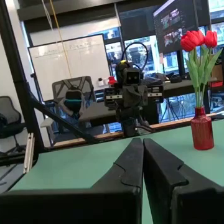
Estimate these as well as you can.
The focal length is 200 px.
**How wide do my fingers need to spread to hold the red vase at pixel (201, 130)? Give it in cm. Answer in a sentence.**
The real-world width of the red vase at pixel (201, 130) is close to 5.6 centimeters.

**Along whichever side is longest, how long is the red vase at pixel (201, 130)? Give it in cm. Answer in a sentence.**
The longest measurement of the red vase at pixel (201, 130) is around 12.3 centimeters.

